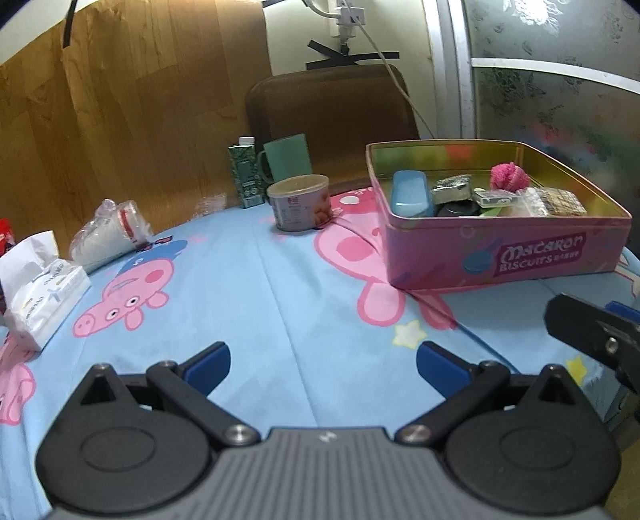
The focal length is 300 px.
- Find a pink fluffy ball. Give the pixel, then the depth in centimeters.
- <508, 175>, 34.7 cm
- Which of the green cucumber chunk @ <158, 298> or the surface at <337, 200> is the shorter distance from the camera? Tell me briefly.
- This photo doesn't show any green cucumber chunk.
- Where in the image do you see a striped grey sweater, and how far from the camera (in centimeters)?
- This image doesn't seem to have a striped grey sweater in it.
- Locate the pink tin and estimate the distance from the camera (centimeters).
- <499, 256>, 23.3 cm
